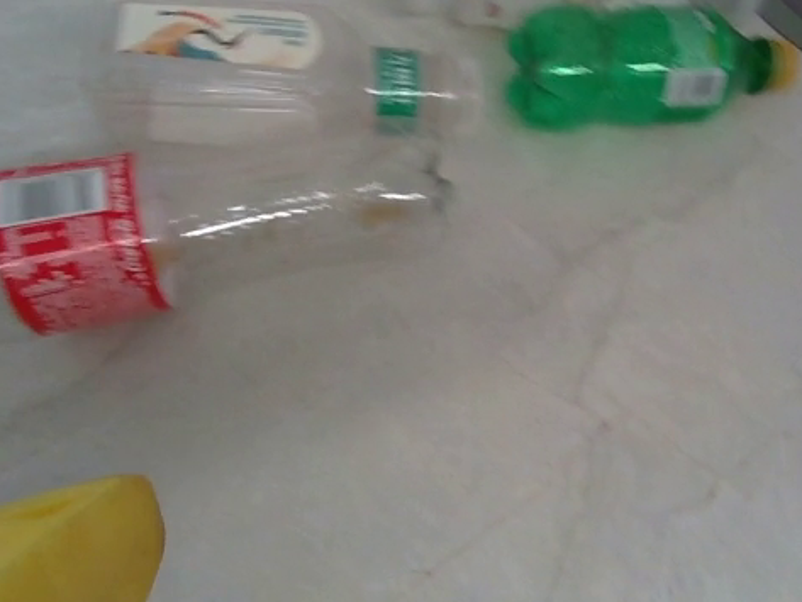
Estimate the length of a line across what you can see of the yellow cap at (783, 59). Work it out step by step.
Real size ≈ 2.5 cm
Edge pixels: (782, 89), (785, 42)
Size in the image = √((785 - 782)² + (89 - 42)²) = 47 px
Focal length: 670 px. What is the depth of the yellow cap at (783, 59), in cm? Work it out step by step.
Distance from the camera = focal length · real size / size in the image = 670 · 2.5 / 47 = 35.6 cm
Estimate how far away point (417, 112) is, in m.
0.301
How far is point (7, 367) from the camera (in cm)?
25.5
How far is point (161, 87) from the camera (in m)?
0.258
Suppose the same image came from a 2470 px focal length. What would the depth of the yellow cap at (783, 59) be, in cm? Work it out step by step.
Distance from the camera = focal length · real size / size in the image = 2470 · 2.5 / 47 = 131.4 cm
